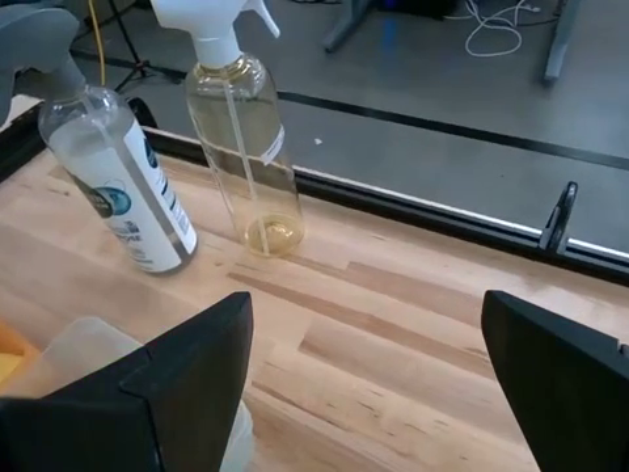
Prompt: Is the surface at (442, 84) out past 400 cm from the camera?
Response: Nope

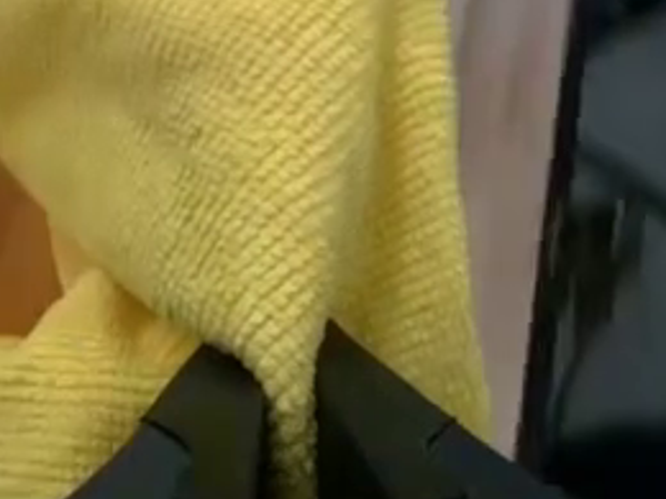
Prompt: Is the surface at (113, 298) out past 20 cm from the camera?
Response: Nope

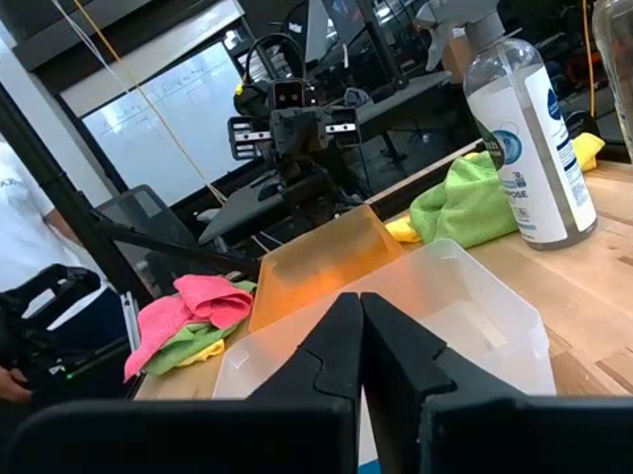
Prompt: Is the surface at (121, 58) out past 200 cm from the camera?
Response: Yep

